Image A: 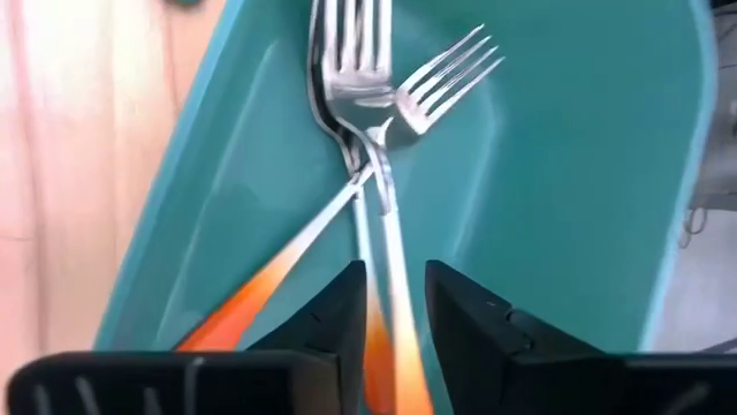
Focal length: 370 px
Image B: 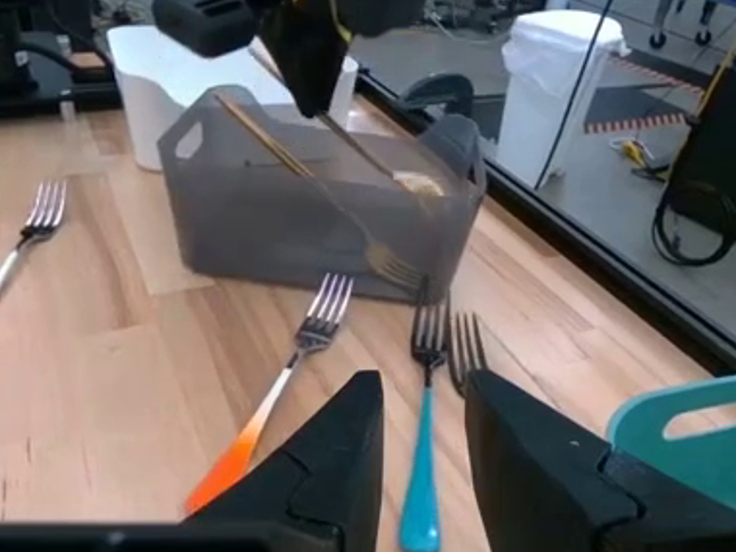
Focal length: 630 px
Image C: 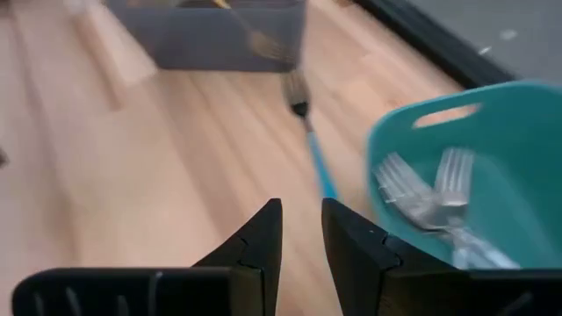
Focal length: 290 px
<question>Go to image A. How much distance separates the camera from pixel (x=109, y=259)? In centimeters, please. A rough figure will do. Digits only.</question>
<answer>12</answer>
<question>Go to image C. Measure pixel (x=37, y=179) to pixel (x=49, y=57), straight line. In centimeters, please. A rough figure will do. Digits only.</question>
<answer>18</answer>
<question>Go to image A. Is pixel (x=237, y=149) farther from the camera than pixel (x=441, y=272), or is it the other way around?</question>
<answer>pixel (x=237, y=149)</answer>
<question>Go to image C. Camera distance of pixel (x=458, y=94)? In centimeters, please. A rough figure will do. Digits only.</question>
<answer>19</answer>
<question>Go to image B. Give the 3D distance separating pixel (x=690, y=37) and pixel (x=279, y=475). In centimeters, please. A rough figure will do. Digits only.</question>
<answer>494</answer>
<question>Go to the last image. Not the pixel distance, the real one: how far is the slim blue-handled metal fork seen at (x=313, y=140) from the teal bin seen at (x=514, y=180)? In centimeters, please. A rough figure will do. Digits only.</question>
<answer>17</answer>
